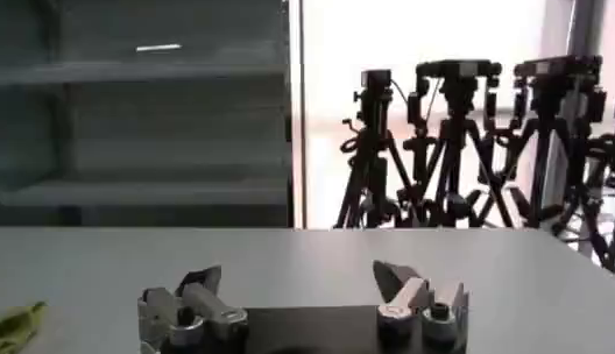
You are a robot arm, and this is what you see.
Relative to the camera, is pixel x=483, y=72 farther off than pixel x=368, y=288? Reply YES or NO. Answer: YES
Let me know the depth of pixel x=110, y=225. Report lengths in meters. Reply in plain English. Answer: Pixel x=110, y=225 is at a depth of 1.474 m.
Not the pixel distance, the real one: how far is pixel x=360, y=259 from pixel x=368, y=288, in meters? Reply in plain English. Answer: The straight-line distance between pixel x=360, y=259 and pixel x=368, y=288 is 0.079 m.
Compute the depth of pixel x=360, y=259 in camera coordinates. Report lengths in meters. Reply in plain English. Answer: The distance between the camera and pixel x=360, y=259 comes out to 0.509 m.
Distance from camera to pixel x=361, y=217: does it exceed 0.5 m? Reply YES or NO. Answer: YES
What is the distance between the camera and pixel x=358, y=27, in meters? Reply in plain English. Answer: The range from the camera to pixel x=358, y=27 is 1.517 m.
